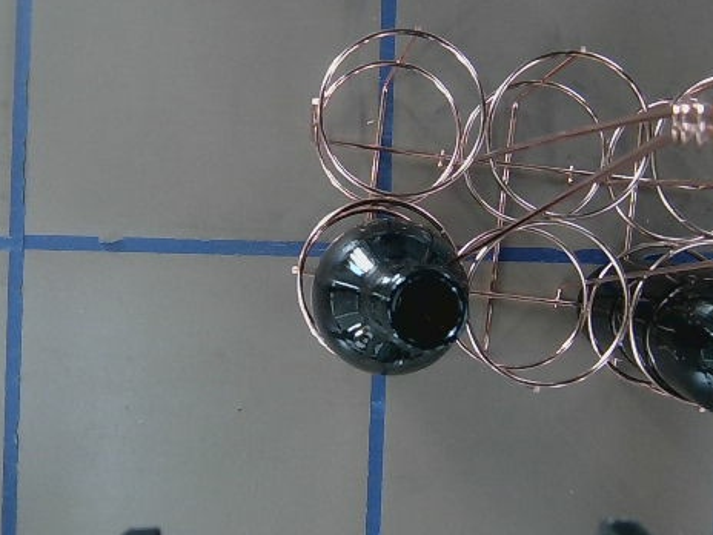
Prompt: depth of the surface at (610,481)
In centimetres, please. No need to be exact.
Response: About 48 cm.

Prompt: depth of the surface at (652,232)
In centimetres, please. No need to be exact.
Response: About 47 cm.

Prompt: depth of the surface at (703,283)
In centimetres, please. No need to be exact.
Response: About 35 cm.

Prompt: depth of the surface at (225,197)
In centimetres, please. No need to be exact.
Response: About 47 cm.

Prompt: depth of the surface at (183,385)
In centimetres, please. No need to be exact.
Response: About 47 cm.

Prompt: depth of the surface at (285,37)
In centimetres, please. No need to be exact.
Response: About 47 cm.

